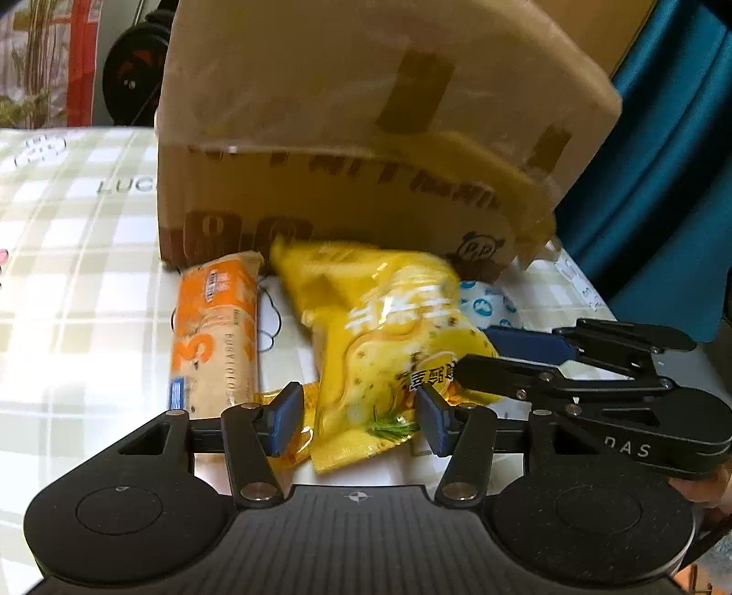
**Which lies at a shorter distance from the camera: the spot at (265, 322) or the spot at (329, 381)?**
the spot at (329, 381)

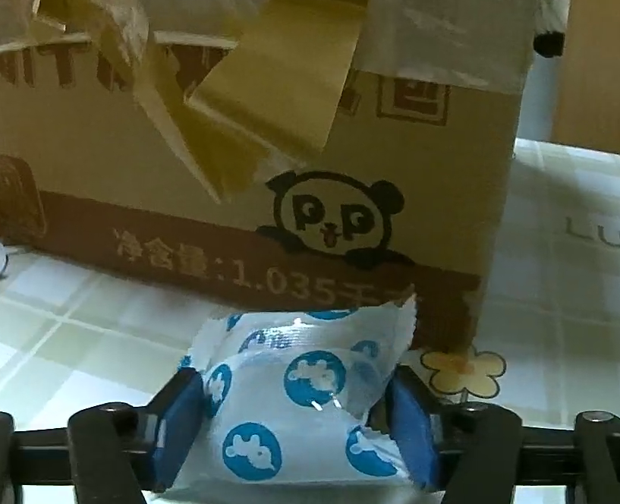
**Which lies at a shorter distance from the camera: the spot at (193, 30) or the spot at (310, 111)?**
the spot at (310, 111)

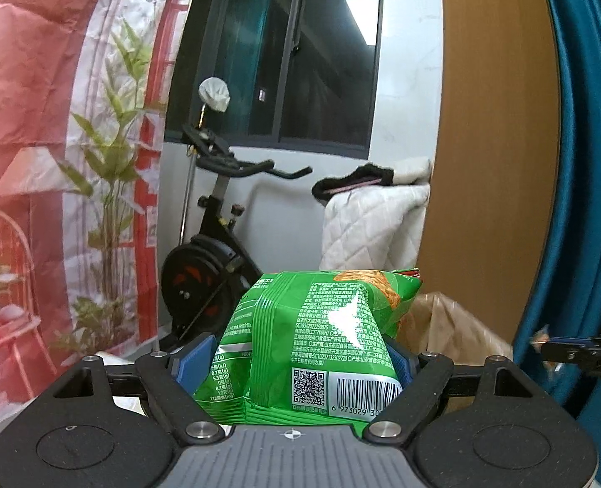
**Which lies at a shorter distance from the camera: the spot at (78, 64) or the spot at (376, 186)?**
the spot at (78, 64)

